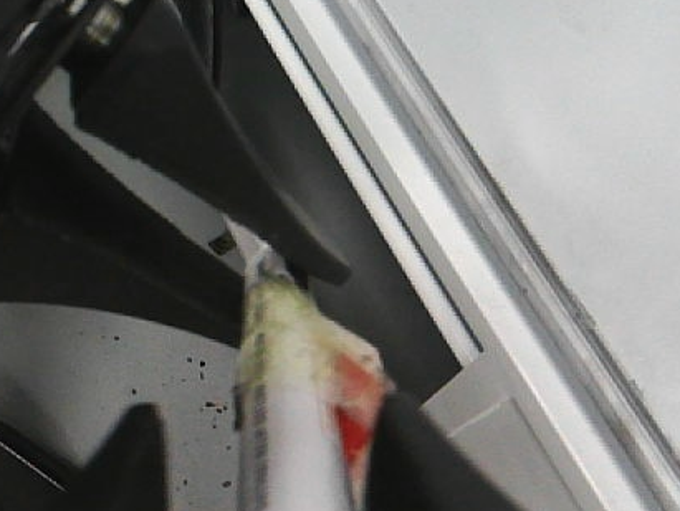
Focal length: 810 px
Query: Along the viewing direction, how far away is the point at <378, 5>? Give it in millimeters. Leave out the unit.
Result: 293
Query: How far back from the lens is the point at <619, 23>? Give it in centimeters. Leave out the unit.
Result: 19.1
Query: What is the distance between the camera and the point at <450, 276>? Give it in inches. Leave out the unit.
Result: 12.6
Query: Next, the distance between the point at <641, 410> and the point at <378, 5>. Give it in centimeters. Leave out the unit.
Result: 16.1
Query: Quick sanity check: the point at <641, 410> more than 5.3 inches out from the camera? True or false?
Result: True
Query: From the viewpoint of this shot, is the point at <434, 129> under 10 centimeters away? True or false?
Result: False
